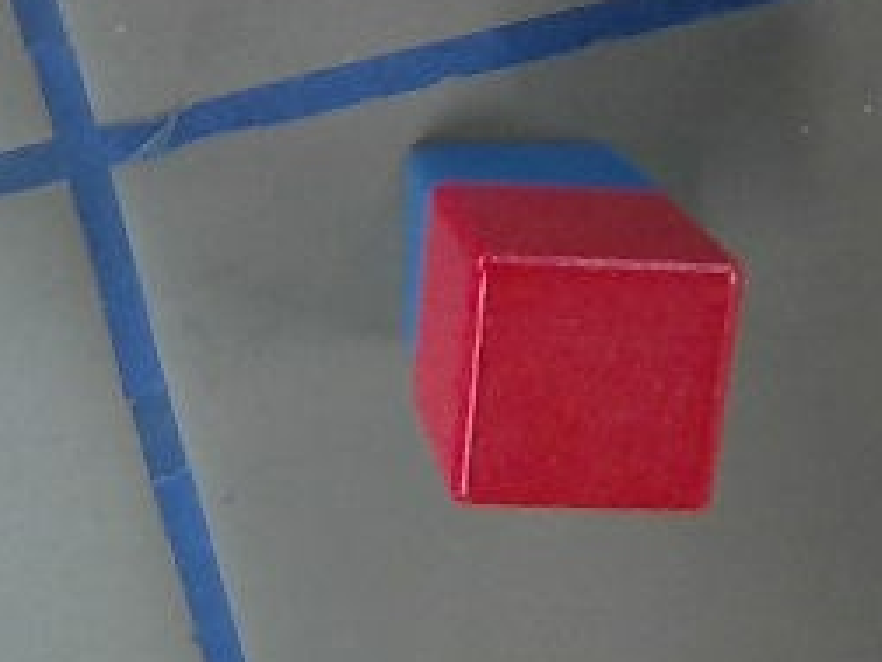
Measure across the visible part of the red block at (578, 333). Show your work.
Real size ≈ 6.3 cm
Opposite edges: (571, 507), (584, 192)
Size in pixels = √((584 − 571)² + (507 − 192)²) = 315 px
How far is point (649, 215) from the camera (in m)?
0.318
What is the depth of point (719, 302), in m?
0.289
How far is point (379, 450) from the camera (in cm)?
39.7
